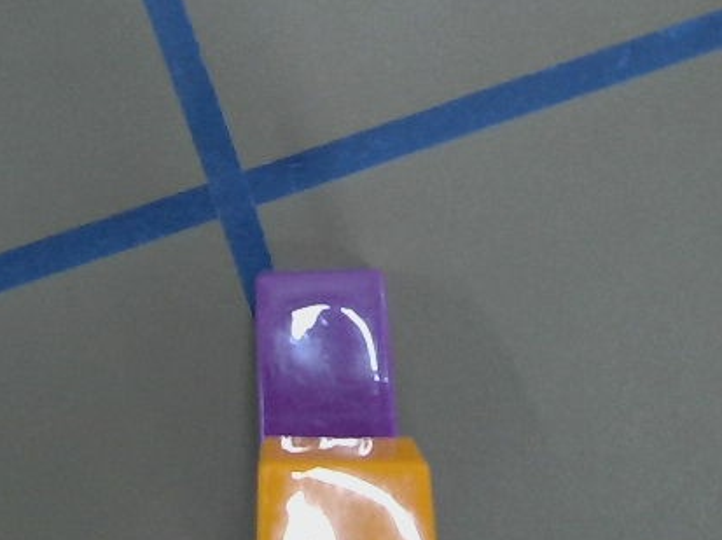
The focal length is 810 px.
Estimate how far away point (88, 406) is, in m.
0.219
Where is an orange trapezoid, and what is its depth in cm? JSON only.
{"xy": [345, 533], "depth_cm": 14.3}
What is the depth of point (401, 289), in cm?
21.7
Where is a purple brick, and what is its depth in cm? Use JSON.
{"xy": [322, 353], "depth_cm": 18.9}
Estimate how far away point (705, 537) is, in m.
0.213
